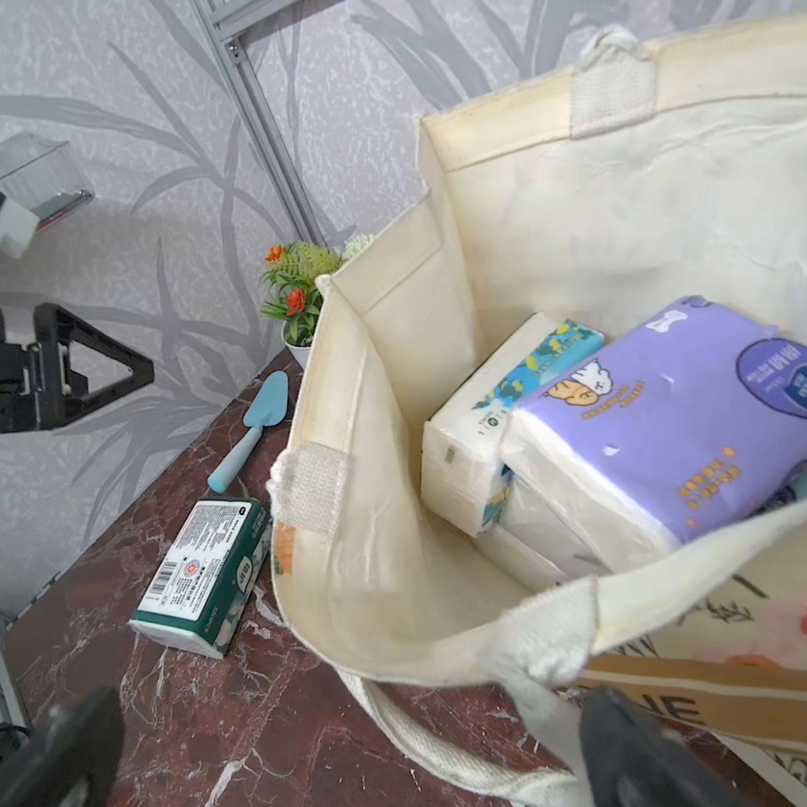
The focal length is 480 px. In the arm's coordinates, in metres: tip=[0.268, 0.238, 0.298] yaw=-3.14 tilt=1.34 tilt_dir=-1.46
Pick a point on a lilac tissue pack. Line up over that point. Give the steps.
Lilac tissue pack: pixel (656, 441)
Spot straight below the gripper: below the picture
Offset right in the picture: about 0.111 m
Offset up in the picture: about 0.128 m
Picture right, in the arm's axes = (cos(yaw), sin(yaw)) = (cos(-3.14), sin(-3.14)) = (-1.000, -0.002)
Picture up, in the arm's axes = (-sin(yaw), cos(yaw)) = (0.002, -1.000)
Move = offset right * picture right + offset up * picture up = 0.111 * (-1.000, -0.002) + 0.128 * (0.002, -1.000) = (-0.111, -0.128) m
Goal = tip + move = (0.268, 0.238) + (-0.111, -0.128) = (0.157, 0.110) m
Distance to move = sqrt((-0.111)^2 + (-0.128)^2) = 0.169 m
Lined up to begin with (within 0.02 m)? 0.169 >= 0.02, so no
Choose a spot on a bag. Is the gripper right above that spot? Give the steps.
Bag: pixel (803, 168)
Spot straight below the gripper: below the picture
Offset right in the picture: about 0.210 m
Offset up in the picture: about 0.211 m
Picture right, in the arm's axes = (cos(yaw), sin(yaw)) = (cos(-3.14), sin(-3.14)) = (-1.000, -0.002)
Picture up, in the arm's axes = (-sin(yaw), cos(yaw)) = (0.002, -1.000)
Move = offset right * picture right + offset up * picture up = 0.210 * (-1.000, -0.002) + 0.211 * (0.002, -1.000) = (-0.210, -0.211) m
Goal = tip + move = (0.268, 0.238) + (-0.210, -0.211) = (0.058, 0.027) m
Distance to move = sqrt((-0.210)^2 + (-0.211)^2) = 0.298 m
Lined up (within 0.02 m)? 0.298 >= 0.02, so no
